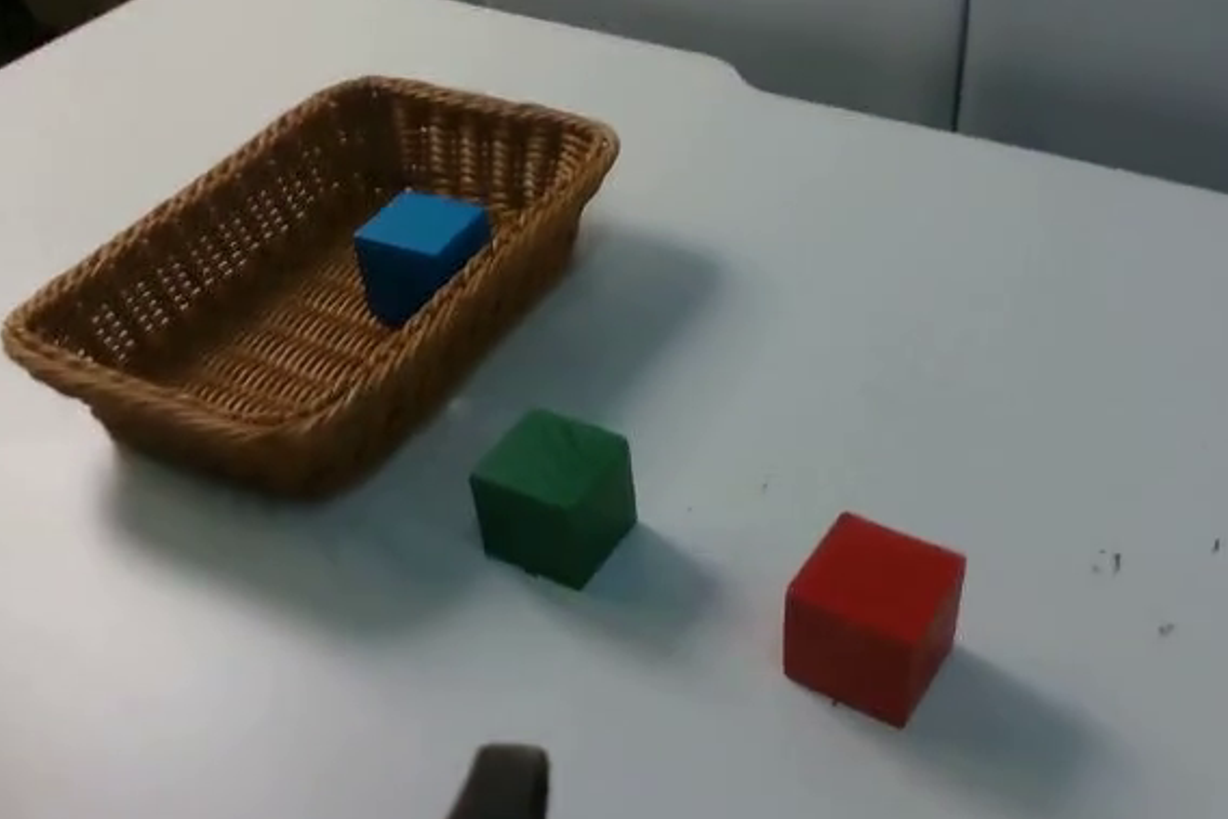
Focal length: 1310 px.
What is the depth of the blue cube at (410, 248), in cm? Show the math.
Physical span ≈ 6.6 cm
Edges: (366, 292), (458, 201)
Span in the image = sqrt((458 - 366)^2 + (292 - 201)^2) = 129 px
Depth = focal length * physical span / span in the image = 1310 * 6.6 / 129 = 67.0 cm
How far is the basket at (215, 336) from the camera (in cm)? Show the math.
Physical span ≈ 29.4 cm
Edges: (121, 440), (572, 116)
Span in the image = sqrt((572 - 121)^2 + (440 - 116)^2) = 555 px
Depth = focal length * physical span / span in the image = 1310 * 29.4 / 555 = 69.4 cm
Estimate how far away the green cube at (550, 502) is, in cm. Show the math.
Physical span ≈ 6.6 cm
Edges: (526, 568), (581, 422)
Span in the image = sqrt((581 - 526)^2 + (568 - 422)^2) = 156 px
Depth = focal length * physical span / span in the image = 1310 * 6.6 / 156 = 55.4 cm
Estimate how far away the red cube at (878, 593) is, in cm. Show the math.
Physical span ≈ 6.6 cm
Edges: (837, 698), (903, 533)
Span in the image = sqrt((903 - 837)^2 + (698 - 533)^2) = 178 px
Depth = focal length * physical span / span in the image = 1310 * 6.6 / 178 = 48.6 cm
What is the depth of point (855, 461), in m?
0.59
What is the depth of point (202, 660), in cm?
54.4
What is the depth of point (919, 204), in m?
0.74
